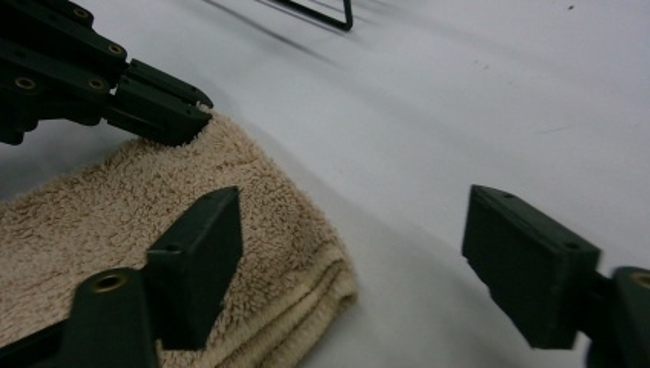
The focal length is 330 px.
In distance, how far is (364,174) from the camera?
14.7 centimetres

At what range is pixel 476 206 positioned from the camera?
0.284ft

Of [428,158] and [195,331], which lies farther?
[428,158]

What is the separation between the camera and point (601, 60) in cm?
15.6

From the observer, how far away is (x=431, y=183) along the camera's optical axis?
139 millimetres

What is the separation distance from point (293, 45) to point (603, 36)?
0.161 metres

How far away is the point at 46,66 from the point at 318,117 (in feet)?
0.360

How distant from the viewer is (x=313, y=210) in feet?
0.347

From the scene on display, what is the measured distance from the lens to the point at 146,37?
236 mm

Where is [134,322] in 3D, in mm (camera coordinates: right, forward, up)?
(-29, 50, -21)

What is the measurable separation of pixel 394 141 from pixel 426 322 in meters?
0.078

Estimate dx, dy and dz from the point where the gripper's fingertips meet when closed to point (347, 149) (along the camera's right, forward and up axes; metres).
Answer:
(0.002, 0.043, 0.023)

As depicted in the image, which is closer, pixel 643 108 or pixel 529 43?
pixel 643 108

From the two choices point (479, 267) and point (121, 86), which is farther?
point (121, 86)

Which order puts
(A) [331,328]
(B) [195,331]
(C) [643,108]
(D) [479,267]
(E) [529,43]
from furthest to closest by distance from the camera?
(E) [529,43] > (C) [643,108] > (A) [331,328] > (D) [479,267] > (B) [195,331]

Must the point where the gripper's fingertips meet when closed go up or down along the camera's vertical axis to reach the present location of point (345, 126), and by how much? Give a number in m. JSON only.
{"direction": "up", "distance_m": 0.035}

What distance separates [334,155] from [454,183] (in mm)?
54

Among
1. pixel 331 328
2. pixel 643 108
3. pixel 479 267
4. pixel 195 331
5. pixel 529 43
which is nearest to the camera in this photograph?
pixel 195 331

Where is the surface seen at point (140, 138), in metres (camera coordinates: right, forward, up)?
(-0.089, 0.161, 0.022)

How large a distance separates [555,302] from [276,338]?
0.079 m

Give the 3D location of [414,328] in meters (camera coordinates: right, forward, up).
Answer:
(0.031, 0.113, -0.049)

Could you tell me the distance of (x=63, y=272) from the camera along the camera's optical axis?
4.79 inches

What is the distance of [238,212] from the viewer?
8.9 centimetres

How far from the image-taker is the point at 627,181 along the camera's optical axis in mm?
125

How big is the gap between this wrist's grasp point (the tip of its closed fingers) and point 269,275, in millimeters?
36

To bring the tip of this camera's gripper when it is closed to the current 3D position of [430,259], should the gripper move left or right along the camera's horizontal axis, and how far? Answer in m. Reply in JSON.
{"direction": "right", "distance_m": 0.030}

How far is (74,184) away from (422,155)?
15.7 centimetres
